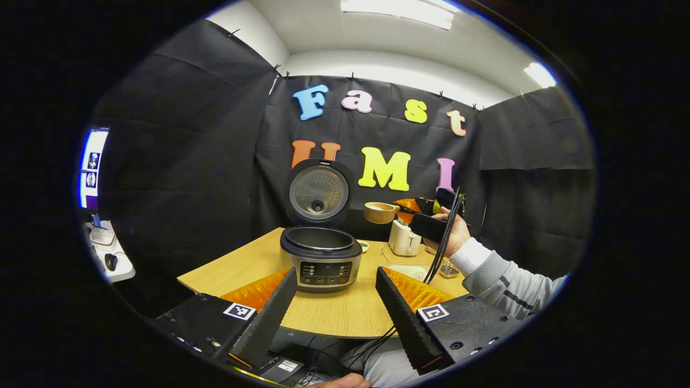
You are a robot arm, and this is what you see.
viewer distance to the point at (x=302, y=87) = 104.6 cm
straight-line distance the point at (x=270, y=163) to the point at (x=306, y=187) = 56.8 cm
the point at (x=274, y=156) z distance from camera = 104.0 cm
the point at (x=429, y=117) / the point at (x=302, y=87) distance = 100.2 cm
